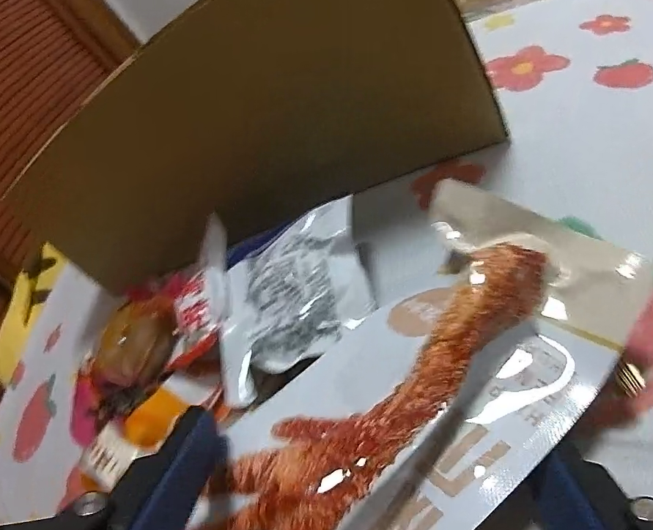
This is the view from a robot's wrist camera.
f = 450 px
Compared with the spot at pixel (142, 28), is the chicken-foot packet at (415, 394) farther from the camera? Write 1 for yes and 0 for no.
0
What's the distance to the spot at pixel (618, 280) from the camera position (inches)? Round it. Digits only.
4
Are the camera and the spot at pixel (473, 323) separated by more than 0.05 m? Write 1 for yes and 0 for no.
1
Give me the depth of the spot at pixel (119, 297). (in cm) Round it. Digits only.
33
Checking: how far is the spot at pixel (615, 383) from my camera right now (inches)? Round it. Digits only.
4
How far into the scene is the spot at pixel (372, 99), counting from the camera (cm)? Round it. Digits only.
19
